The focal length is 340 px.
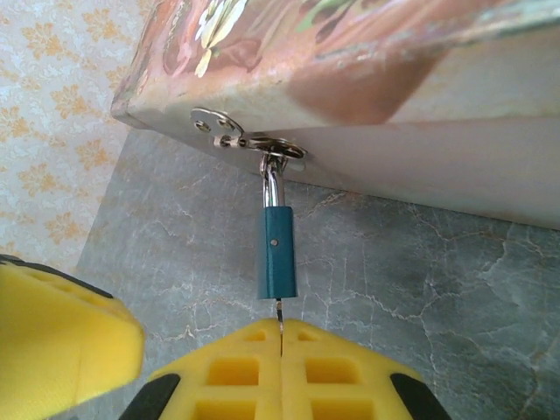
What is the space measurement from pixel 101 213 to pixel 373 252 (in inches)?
20.77

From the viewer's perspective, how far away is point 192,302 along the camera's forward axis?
23.0 centimetres

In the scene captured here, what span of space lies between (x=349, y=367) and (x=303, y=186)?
0.12 metres

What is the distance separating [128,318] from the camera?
112 millimetres

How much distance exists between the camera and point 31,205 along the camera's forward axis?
56.5 centimetres

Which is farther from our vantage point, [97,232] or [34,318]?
[97,232]

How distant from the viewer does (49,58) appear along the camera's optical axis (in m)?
0.55

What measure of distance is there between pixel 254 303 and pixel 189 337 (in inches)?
2.73

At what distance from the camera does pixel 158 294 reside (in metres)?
0.28

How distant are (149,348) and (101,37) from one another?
555 millimetres

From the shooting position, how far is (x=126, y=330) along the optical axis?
10.5cm

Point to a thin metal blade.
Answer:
(279, 317)

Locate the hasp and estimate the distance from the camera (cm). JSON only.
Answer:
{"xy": [249, 140], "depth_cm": 9.7}

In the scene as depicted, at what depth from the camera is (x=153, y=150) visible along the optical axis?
0.42 meters

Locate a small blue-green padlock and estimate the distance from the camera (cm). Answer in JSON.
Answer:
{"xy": [276, 252], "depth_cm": 8.9}

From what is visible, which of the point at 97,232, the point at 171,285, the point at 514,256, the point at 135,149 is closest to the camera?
the point at 514,256

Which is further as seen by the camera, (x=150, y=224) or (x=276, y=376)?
(x=150, y=224)

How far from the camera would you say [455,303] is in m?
0.10

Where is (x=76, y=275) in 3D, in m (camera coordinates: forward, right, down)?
(0.562, -0.343, 0.113)

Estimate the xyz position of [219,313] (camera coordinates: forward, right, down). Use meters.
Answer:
(0.202, -0.038, 0.063)
